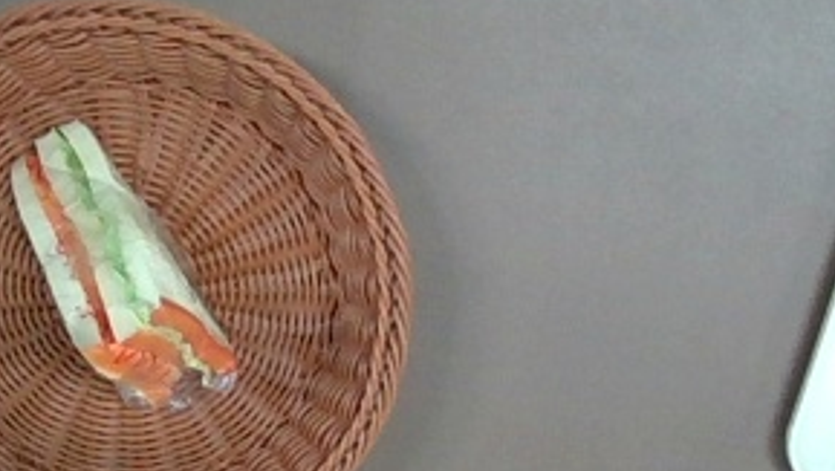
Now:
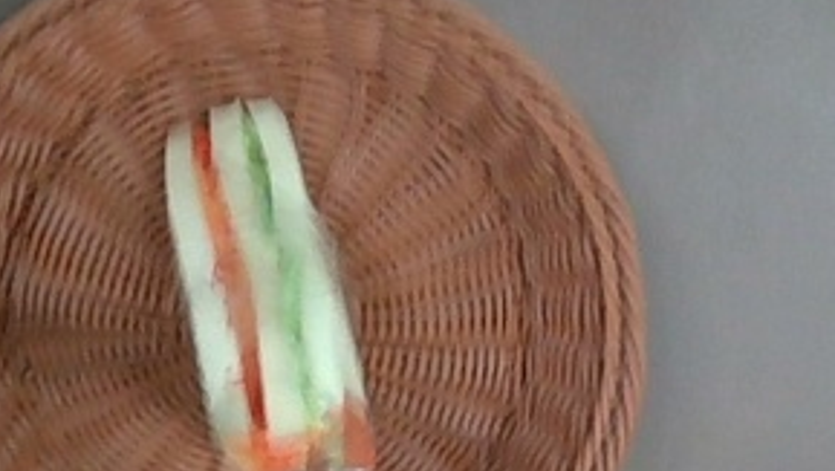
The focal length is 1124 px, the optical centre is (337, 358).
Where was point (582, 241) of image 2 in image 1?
[330, 155]
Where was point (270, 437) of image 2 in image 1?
[116, 345]
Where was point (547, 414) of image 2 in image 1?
[355, 294]
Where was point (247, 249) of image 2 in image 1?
[77, 226]
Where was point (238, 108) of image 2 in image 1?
[53, 133]
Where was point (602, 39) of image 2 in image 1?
[312, 4]
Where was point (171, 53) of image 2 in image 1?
out of view
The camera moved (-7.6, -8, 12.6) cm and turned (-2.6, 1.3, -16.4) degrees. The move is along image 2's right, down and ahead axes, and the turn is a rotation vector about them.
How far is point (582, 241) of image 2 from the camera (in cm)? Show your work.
Same point in image 1: (330, 155)
Lens distortion: small
With the camera's turn undone = (330, 155) rotated by (2.6, -1.3, 16.4) degrees = (370, 105)
Parallax in x = 370 - 582 = -212 px
Pixels from centre = 370 - 337 = 33 px
Depth = (focal length × move right - pixels from centre × move ahead) / parallax = (1124 × (-7.6) - 33 × 12.6) / (-212) = (-8542.4 - 415.8) / (-212) = -8958.2 / (-212) = 42.3 cm
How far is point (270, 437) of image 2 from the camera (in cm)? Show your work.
Same point in image 1: (116, 345)
Lens distortion: small
With the camera's turn undone = (116, 345) rotated by (2.6, -1.3, 16.4) degrees = (109, 228)
Parallax in y = 228 - 437 = -209 px
Pixels from centre = 228 - 358 = -130 px
Depth = (focal length × move down - pixels from centre × move ahead) / parallax = (1124 × (-8) - (-130) × 12.6) / (-209) = (-8992 - (-1638)) / (-209) = -7354 / (-209) = 35.2 cm
